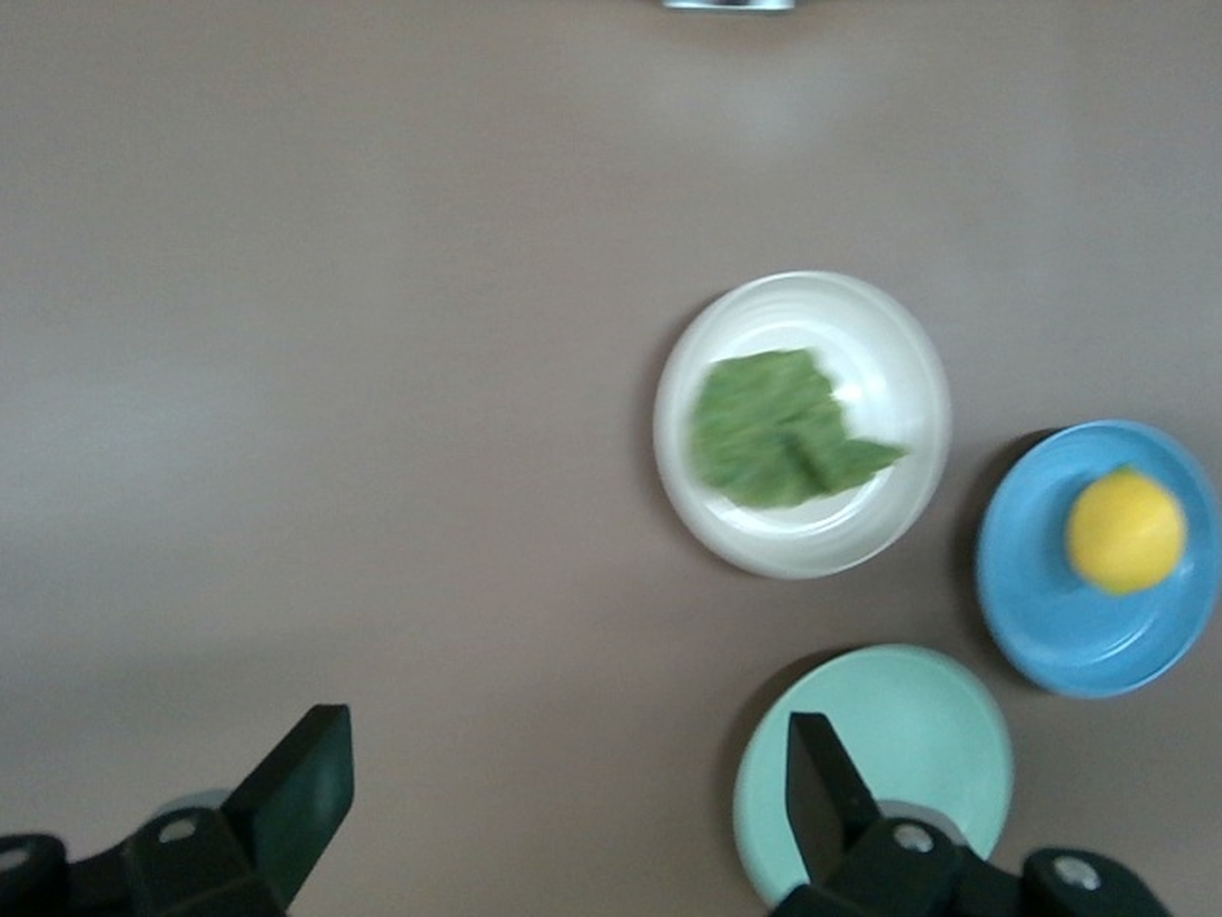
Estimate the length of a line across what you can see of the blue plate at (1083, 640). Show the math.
Physical span ≈ 19.2 cm
Edge pixels: (1097, 423), (1097, 696)
Span in pixels = 696 - 423 = 273 px
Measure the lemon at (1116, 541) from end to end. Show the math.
Physical span ≈ 7.7 cm
Edge pixels: (1082, 576), (1167, 491)
Span in pixels = √((1167 - 1082)² + (576 - 491)²) = 120 px
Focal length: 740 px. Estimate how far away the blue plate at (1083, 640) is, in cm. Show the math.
Distance from the camera = focal length · physical span / span in pixels = 740 · 19.2 / 273 = 52.0 cm
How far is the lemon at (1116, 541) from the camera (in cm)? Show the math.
Distance from the camera = focal length · physical span / span in pixels = 740 · 7.7 / 120 = 47.5 cm
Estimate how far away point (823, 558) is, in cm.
49.0
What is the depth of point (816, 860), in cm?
12.4
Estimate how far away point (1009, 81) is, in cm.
53.7
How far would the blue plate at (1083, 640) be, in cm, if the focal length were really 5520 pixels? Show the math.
Distance from the camera = focal length · physical span / span in pixels = 5520 · 19.2 / 273 = 388.2 cm
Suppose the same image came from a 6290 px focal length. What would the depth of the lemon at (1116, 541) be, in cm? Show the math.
Distance from the camera = focal length · physical span / span in pixels = 6290 · 7.7 / 120 = 403.6 cm
